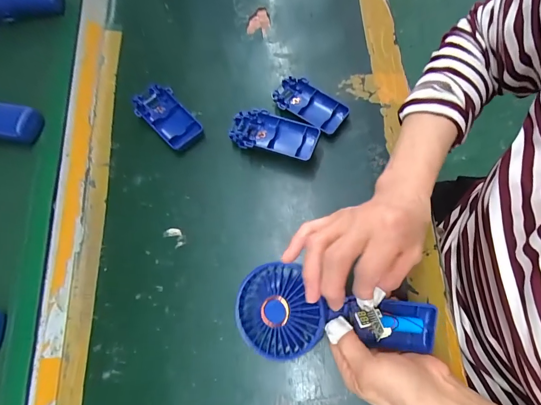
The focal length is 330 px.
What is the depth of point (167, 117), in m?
0.399
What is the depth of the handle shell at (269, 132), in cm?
39.1
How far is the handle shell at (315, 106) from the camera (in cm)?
40.9
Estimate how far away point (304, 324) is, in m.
0.282
